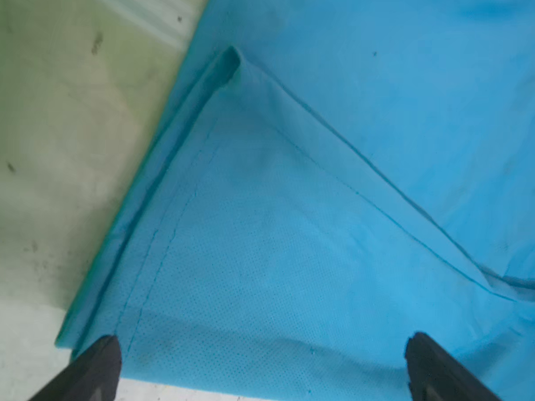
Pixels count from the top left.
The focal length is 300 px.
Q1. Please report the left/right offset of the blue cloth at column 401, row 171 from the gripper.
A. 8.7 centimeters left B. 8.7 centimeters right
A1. B

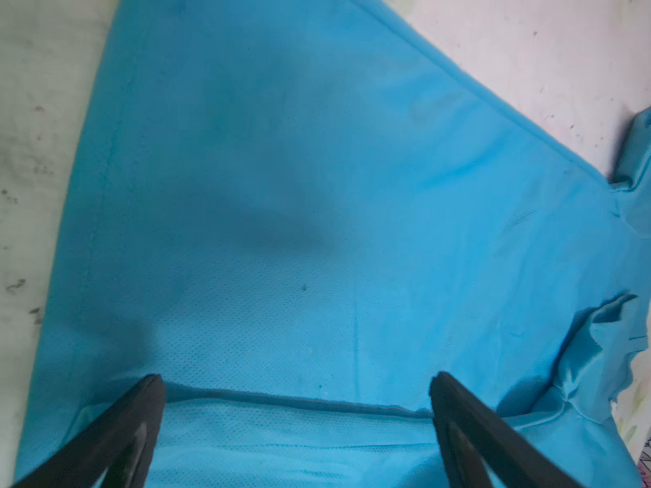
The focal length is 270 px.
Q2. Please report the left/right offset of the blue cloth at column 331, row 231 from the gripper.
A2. 1.7 centimeters right

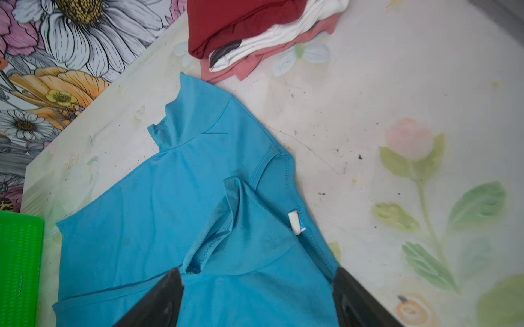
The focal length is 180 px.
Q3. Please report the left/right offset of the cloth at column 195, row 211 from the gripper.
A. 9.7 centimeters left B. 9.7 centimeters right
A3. A

